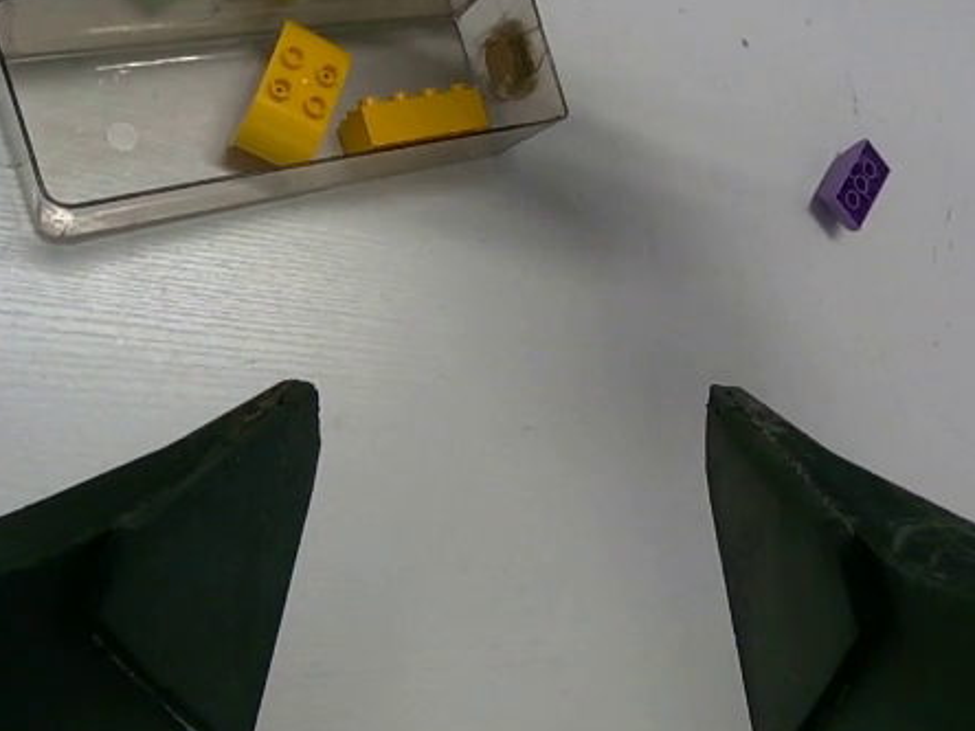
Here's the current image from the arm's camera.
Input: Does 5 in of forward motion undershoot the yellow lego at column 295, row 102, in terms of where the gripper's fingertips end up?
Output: Yes.
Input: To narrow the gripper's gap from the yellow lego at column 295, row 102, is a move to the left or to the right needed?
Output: Left.
